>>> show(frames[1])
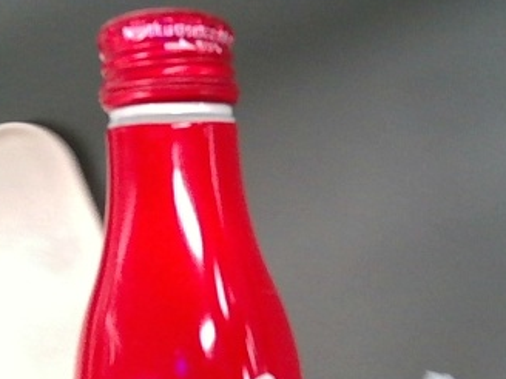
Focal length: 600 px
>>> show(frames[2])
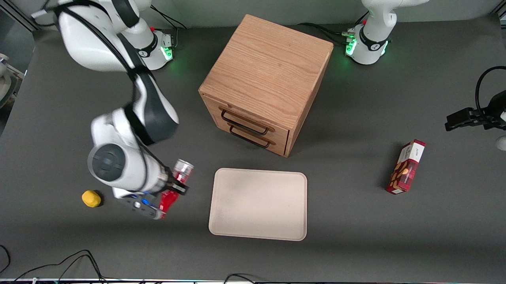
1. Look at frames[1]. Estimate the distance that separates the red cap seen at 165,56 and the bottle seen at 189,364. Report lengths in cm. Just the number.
5.7
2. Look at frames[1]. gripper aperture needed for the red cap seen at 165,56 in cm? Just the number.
1.7
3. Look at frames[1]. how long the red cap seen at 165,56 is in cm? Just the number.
2.6
